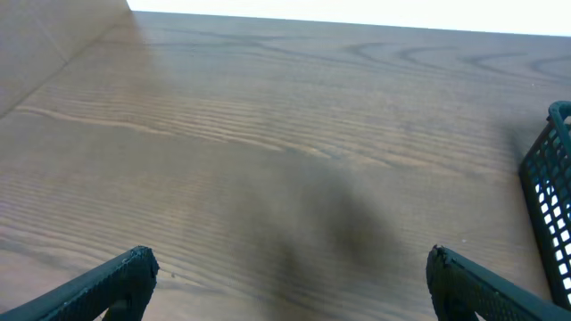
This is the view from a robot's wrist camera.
Q: Is the black container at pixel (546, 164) on the gripper's right or left side?
A: right
Q: How much more forward travel do the fingers need to be level with the black container? I need it in cm. Roughly is fine. Digits only.
A: 19
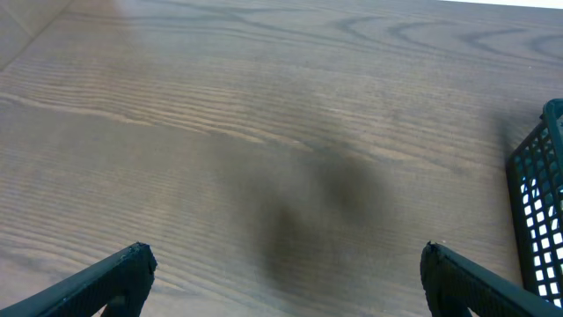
Q: Is the black container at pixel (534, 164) on the gripper's right or left side?
A: right
Q: How much more forward travel do the fingers need to be level with the black container? I need it in cm. Roughly is fine. Digits only.
A: 17
